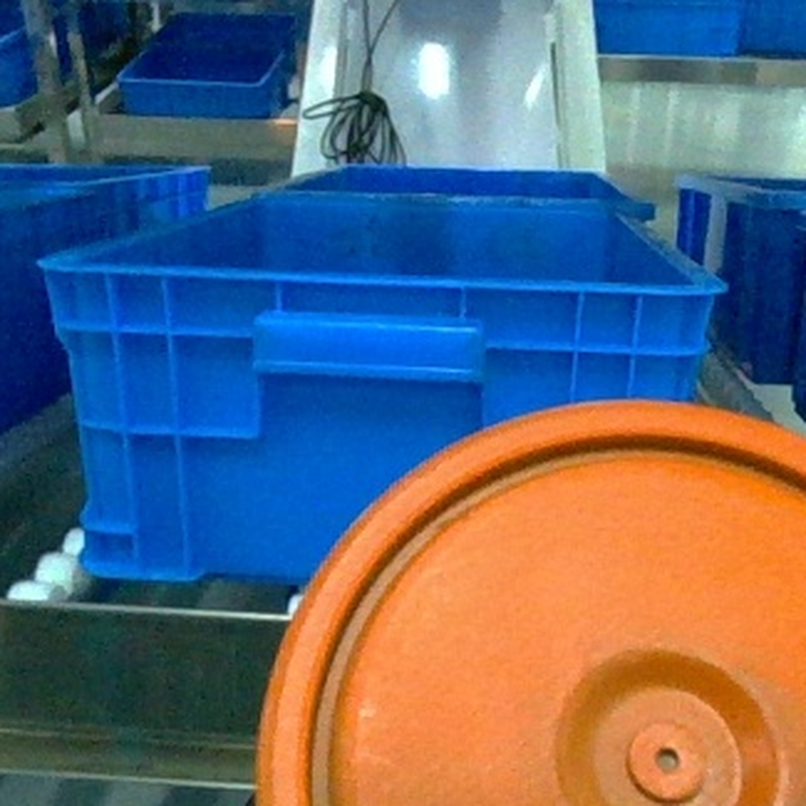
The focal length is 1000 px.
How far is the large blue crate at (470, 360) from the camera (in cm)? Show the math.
Actual size ~ 30.3 cm
Edge pixels: (80, 416), (703, 327)
Size in the image = sqrt((703 - 80)**2 + (416 - 327)**2) = 629 px
Depth = focal length * actual size / size in the image = 1000 * 30.3 / 629 = 48.2 cm
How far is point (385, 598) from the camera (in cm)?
6.6
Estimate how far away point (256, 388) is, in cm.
46.9
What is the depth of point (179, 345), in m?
0.47
